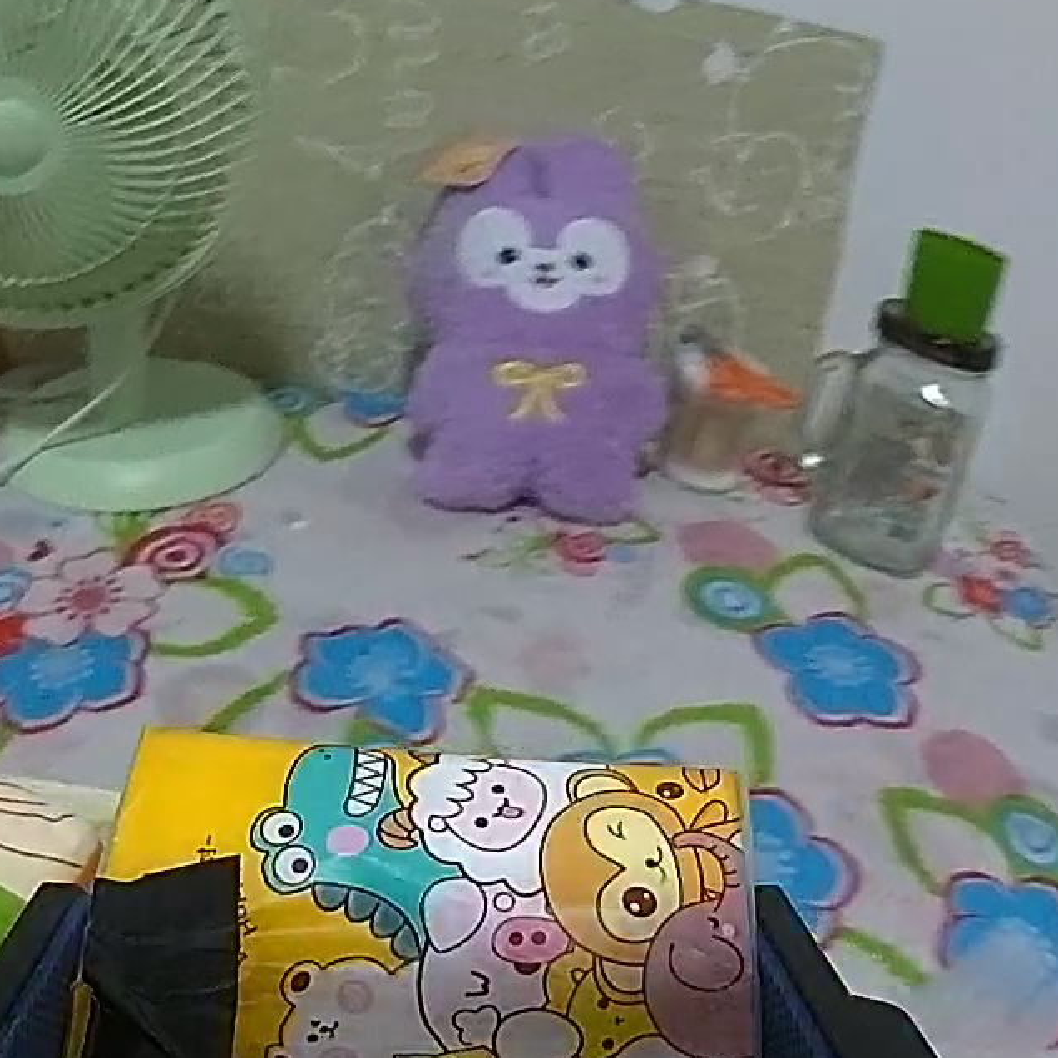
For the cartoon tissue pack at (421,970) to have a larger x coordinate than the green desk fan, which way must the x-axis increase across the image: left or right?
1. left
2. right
2. right
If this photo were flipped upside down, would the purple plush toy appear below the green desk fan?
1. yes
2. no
2. no
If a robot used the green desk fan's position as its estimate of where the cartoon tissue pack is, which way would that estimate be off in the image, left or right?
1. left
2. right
1. left
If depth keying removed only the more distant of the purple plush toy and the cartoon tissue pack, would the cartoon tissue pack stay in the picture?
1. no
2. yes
2. yes
